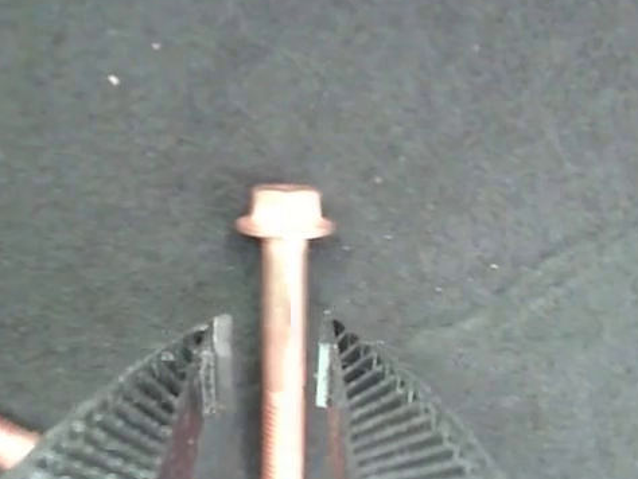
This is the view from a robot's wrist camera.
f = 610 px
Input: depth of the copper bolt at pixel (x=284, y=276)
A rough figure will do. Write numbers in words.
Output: one hundred forty-one millimetres
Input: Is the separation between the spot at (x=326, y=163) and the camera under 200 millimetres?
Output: yes
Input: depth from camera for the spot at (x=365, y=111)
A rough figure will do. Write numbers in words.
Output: one hundred fifty-five millimetres
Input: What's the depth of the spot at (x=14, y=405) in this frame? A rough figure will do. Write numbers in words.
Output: one hundred thirty-nine millimetres
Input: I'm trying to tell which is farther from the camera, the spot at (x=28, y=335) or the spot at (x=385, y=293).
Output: the spot at (x=385, y=293)
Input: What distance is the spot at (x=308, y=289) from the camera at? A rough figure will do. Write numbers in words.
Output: one hundred fifty-six millimetres
